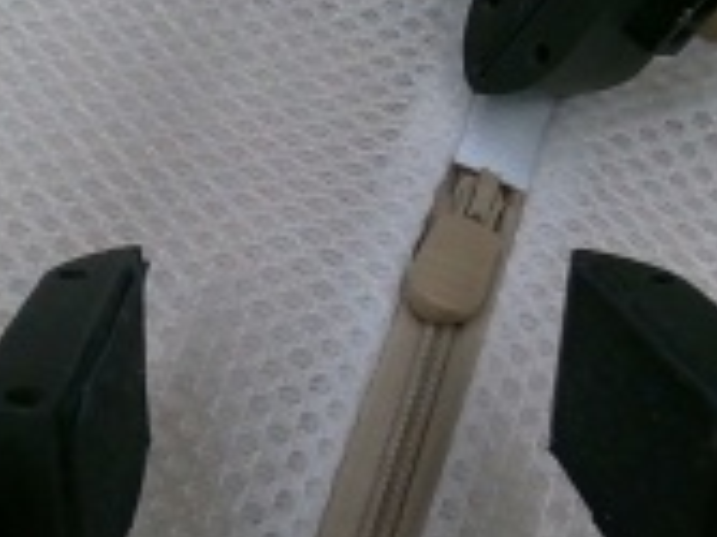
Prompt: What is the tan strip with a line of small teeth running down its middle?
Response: It is a zipper.

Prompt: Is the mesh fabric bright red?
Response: No, it's whitish.

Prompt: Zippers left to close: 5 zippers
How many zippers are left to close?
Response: There are 5 zippers left to close.

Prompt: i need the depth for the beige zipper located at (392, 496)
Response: 4.8 inches

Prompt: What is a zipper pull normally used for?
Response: Opening and closing a zipper.

